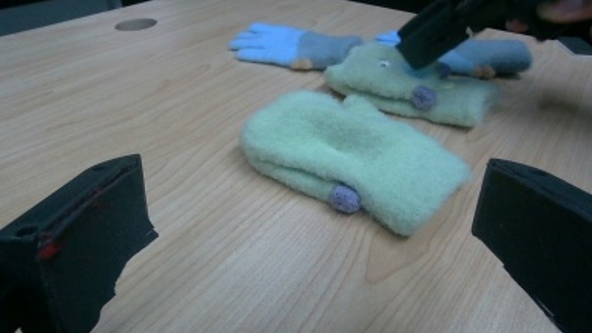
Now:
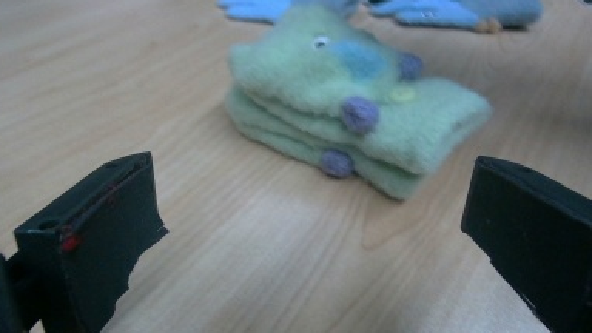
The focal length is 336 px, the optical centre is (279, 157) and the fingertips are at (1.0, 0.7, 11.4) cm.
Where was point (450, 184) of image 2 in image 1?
[451, 221]
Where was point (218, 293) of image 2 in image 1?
[225, 323]
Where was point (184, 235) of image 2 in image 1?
[192, 264]
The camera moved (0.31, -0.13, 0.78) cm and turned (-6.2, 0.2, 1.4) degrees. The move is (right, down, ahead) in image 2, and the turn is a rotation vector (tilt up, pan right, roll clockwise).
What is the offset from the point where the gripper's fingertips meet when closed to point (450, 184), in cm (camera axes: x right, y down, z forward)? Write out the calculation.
Same point in image 1: (451, 221)
Lens distortion: small
Corrected for the turn = (451, 221) rotated by (6.2, -0.2, -1.4) degrees = (448, 180)
Shift in y = 180 − 184 = -4 px, too small to triangulate
Depth ≈ 15.8 cm
Right of the camera = (x − centre x) × depth ÷ focal length = (450 − 279) × 15.8 ÷ 336 = 8.0 cm
Down from the camera = (y − centre y) × depth ÷ focal length = (184 − 157) × 15.8 ÷ 336 = 1.3 cm
From the fingertips = (right, down, depth) − fingertips = (8.0, 1.3, 15.8) − (1.0, 0.7, 11.4) = (7.0, 0.6, 4.4) cm
Between the fingers? no
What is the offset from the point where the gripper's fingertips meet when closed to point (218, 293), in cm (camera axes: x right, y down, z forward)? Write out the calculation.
Same point in image 1: (225, 323)
Lens distortion: small
Corrected for the turn = (225, 323) rotated by (6.2, -0.2, -1.4) degrees = (230, 281)
Shift in x = 230 − 218 = 12 px
Pixels from centre = 230 − 279 = -49 px
Depth = (focal length × move right − pixels from centre × move ahead) ÷ shift = (336 × 0.31 − (-49) × 0.78) ÷ 12 = (104.16 − (-38.22)) ÷ 12 = 142.38 ÷ 12 = 11.9 cm
Right of the camera = (x − centre x) × depth ÷ focal length = (218 − 279) × 11.9 ÷ 336 = -2.2 cm
Down from the camera = (y − centre y) × depth ÷ focal length = (293 − 157) × 11.9 ÷ 336 = 4.8 cm
From the fingertips = (right, down, depth) − fingertips = (-2.2, 4.8, 11.9) − (1.0, 0.7, 11.4) = (-3.2, 4.1, 0.5) cm
Between the fingers? no
